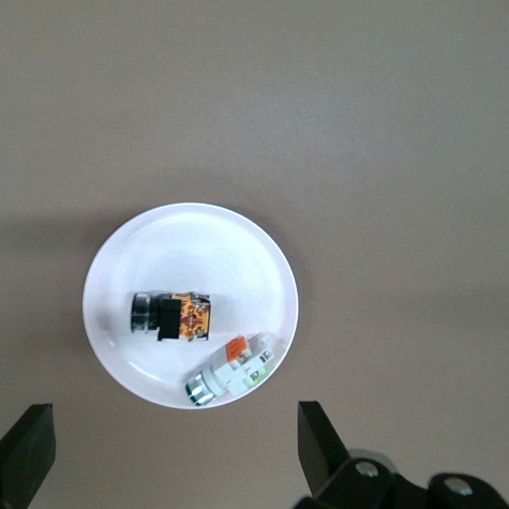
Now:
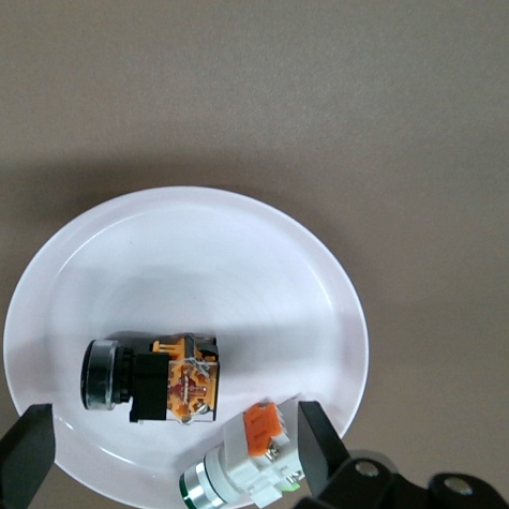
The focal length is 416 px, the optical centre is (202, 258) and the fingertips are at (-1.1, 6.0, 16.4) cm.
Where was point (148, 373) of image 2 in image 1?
[169, 309]
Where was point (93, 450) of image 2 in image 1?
[133, 370]
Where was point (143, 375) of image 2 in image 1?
[166, 310]
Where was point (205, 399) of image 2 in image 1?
[202, 326]
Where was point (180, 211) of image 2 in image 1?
[188, 217]
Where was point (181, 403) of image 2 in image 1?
[188, 329]
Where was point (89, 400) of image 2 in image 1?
[135, 326]
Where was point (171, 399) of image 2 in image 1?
[182, 326]
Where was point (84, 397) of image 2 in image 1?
[132, 324]
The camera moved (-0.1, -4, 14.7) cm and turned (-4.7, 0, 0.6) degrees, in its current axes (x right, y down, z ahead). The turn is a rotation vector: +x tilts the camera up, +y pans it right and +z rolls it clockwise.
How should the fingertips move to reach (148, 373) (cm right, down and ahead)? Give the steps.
Same point in image 1: (169, 309)
Lens distortion: small
Corrected for the turn = (169, 309) rotated by (4.7, 0, -0.6) degrees = (170, 275)
Parallax in y = 275 − 373 = -98 px
Pixels from centre = 275 − 258 = 17 px
Depth = (focal length × move down − pixels from centre × move ahead) / parallax = (416 × (-4) − 17 × 14.7) / (-98) = (-1664 − 249.9) / (-98) = -1913.9 / (-98) = 19.5 cm
Right of the camera = (x − centre x) × depth / focal length = (148 − 202) × 19.5 / 416 = -2.5 cm
Down from the camera = (y − centre y) × depth / focal length = (373 − 258) × 19.5 / 416 = 5.4 cm
From the fingertips = (right, down, depth) − fingertips = (-2.5, 5.4, 19.5) − (-1.1, 6.0, 16.4) = (-1.4, -0.6, 3.1) cm
Between the fingers? no
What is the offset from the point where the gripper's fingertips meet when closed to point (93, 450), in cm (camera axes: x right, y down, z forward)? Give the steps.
Same point in image 1: (133, 370)
Lens distortion: small
Corrected for the turn = (133, 370) rotated by (4.7, 0, -0.6) degrees = (135, 335)
Parallax in y = 335 − 450 = -115 px
Pixels from centre = 335 − 258 = 77 px
Depth = (focal length × move down − pixels from centre × move ahead) / parallax = (416 × (-4) − 77 × 14.7) / (-115) = (-1664 − 1131.9) / (-115) = -2795.9 / (-115) = 24.3 cm
Right of the camera = (x − centre x) × depth / focal length = (93 − 202) × 24.3 / 416 = -6.4 cm
Down from the camera = (y − centre y) × depth / focal length = (450 − 258) × 24.3 / 416 = 11.2 cm
From the fingertips = (right, down, depth) − fingertips = (-6.4, 11.2, 24.3) − (-1.1, 6.0, 16.4) = (-5.3, 5.2, 7.9) cm
Between the fingers? no
